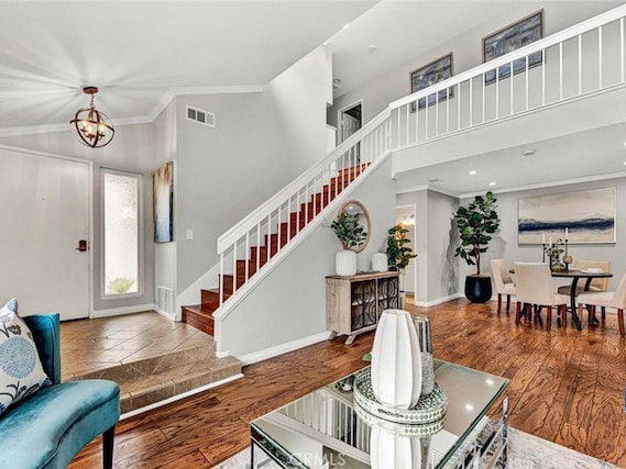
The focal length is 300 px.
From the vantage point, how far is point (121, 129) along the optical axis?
3.99 metres

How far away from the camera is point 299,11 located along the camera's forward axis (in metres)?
2.68

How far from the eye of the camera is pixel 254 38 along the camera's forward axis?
297cm

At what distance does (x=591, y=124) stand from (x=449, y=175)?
1914 mm

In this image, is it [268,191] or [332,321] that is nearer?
[332,321]

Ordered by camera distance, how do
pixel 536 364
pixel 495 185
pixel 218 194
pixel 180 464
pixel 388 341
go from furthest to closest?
1. pixel 495 185
2. pixel 218 194
3. pixel 536 364
4. pixel 180 464
5. pixel 388 341

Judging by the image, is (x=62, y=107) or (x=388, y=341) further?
(x=62, y=107)

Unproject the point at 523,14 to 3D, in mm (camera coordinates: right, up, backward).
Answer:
(3407, 3585, -5038)

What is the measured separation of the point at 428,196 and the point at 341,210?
9.63 feet

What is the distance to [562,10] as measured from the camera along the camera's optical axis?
4707 millimetres

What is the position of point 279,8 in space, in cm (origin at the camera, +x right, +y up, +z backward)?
(-29, 196, -257)

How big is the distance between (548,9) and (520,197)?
313 centimetres

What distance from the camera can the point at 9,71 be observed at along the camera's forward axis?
2219mm

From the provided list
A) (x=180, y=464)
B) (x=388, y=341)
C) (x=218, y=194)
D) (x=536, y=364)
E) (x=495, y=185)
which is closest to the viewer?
(x=388, y=341)

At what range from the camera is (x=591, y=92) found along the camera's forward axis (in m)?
3.23

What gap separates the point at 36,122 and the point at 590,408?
579 cm

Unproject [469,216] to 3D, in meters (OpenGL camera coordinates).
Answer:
(3.15, 0.36, -6.23)

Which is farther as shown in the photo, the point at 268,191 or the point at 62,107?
the point at 268,191

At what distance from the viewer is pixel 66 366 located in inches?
86.1

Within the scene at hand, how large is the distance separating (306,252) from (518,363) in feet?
7.85

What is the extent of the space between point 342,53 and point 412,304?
5320 mm

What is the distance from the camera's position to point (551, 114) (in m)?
3.44

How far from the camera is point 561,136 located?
3.39 meters
